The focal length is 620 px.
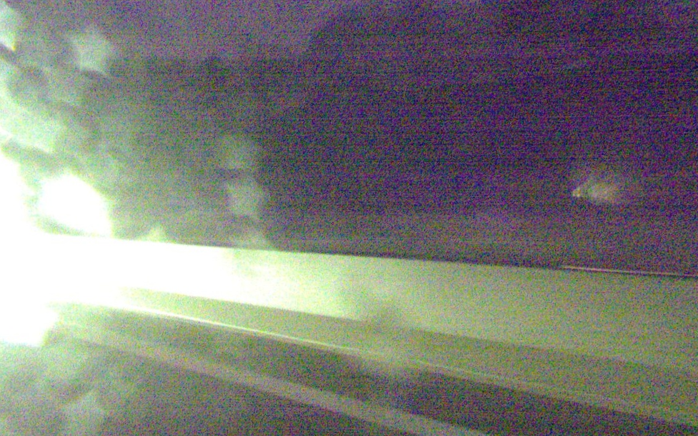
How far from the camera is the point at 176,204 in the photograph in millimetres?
48623

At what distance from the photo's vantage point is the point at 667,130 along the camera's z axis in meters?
30.7

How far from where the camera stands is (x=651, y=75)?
38608 mm

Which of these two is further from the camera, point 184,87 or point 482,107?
point 184,87

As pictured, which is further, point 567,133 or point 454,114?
point 454,114

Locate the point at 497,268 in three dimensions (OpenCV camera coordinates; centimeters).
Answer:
(119, 39, 526)

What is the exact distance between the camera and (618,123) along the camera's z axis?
124ft

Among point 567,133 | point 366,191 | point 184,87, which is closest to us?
point 567,133

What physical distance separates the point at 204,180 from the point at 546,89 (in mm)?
26693

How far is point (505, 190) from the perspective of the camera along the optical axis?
1295 inches

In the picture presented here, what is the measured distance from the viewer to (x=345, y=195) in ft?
128

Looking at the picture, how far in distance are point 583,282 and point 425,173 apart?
3306cm

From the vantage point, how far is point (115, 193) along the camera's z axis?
54686 mm

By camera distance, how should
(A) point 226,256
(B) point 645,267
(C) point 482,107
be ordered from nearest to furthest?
(B) point 645,267
(A) point 226,256
(C) point 482,107

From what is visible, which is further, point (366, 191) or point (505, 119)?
point (366, 191)

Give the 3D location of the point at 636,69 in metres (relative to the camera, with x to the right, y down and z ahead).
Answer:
(17.06, -8.75, 39.17)

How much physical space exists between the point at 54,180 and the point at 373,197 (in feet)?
129

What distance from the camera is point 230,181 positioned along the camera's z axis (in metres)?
46.8

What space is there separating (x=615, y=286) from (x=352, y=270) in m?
2.31

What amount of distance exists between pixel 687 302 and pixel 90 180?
205 feet

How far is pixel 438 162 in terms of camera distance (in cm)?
3553

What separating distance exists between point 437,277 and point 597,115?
34914mm

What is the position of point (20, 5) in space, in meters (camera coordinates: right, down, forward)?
(-0.72, -0.45, 1.28)
